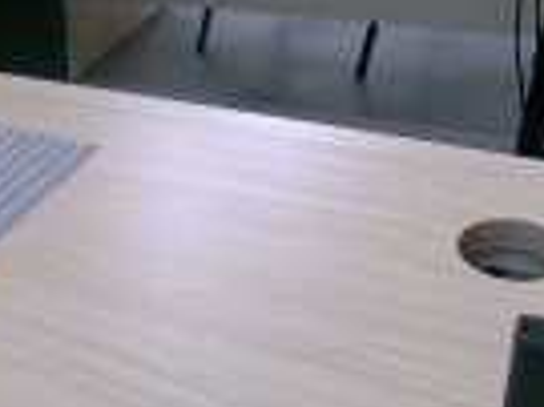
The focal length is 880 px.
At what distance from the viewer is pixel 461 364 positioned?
0.387 m

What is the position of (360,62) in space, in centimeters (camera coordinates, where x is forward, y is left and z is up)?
(208.7, -18.3, 30.9)

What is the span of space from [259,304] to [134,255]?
0.249 feet

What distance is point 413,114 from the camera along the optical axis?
6.351 ft

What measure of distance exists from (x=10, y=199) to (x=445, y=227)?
0.240 metres

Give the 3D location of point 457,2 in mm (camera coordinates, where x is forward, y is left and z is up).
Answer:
(1655, -304, 341)

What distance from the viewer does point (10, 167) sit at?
0.532 meters

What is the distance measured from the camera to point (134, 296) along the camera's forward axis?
42.6 cm

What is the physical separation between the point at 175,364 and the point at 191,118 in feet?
0.742

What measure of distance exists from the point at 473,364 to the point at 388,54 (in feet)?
6.032

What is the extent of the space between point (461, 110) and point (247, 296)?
1.585 m

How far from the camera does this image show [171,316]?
0.412 meters

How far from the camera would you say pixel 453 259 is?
1.461 feet

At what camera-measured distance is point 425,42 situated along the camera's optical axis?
2.210 metres

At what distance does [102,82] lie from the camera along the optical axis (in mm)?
2130

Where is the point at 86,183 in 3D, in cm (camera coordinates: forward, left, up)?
(51.4, 11.0, 1.3)

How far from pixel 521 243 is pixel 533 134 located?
608mm

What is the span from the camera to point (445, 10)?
1669 mm
